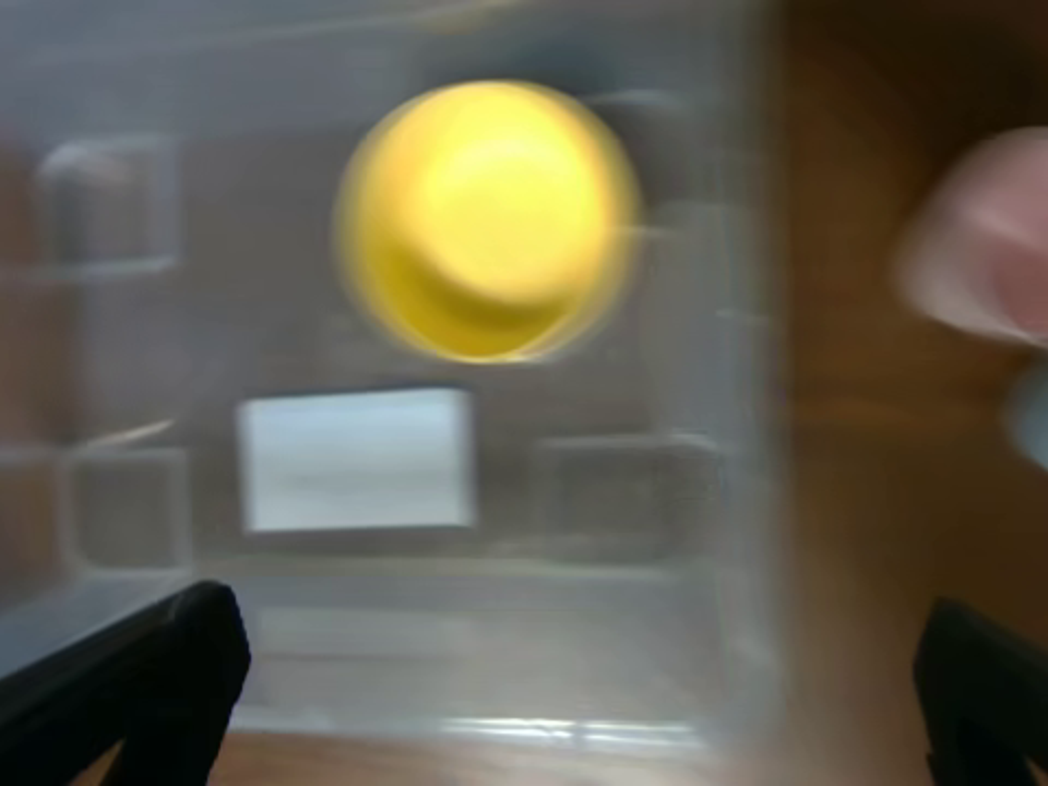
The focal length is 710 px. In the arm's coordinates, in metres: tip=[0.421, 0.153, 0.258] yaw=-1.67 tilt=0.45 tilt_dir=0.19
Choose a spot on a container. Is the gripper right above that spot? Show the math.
Container: pixel (481, 531)
Spot straight below the gripper: (643, 458)
Error right in the image: about -0.084 m
Error up in the image: about -0.041 m
Image right, in the arm's axes = (cos(yaw), sin(yaw)) = (cos(-1.67), sin(-1.67)) = (-0.099, -0.995)
Image up, in the arm's axes = (-sin(yaw), cos(yaw)) = (0.995, -0.099)
Move = error right * image right + error up * image up = -0.084 * (-0.099, -0.995) + (-0.041) * (0.995, -0.099) = (-0.032, 0.088) m
Target = tip + move = (0.421, 0.153) + (-0.032, 0.088) = (0.389, 0.241) m
Length of the move = sqrt((-0.032)^2 + 0.088^2) = 0.094 m
Lined up (within 0.02 m)? 0.094 >= 0.02, so no
